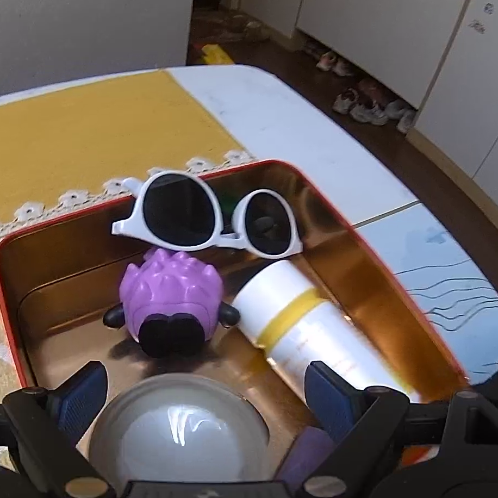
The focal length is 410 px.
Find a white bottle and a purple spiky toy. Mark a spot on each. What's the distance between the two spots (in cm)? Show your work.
White bottle: at (298, 328), depth ≈ 19.0 cm
Purple spiky toy: at (173, 295), depth ≈ 19.0 cm
Offset across the image ≈ 6.1 cm
Depth offset = 19.0 - 19.0 = 0.0 cm
Total distance = √(offset across the image² + depth offset²) = √(6.1² + 0.0²) = 6.1 cm
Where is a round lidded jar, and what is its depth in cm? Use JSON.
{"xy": [181, 444], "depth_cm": 13.0}
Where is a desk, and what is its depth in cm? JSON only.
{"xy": [80, 143], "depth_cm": 32.7}
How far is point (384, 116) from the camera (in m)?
1.858
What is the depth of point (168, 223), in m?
0.209
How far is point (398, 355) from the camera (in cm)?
21.2
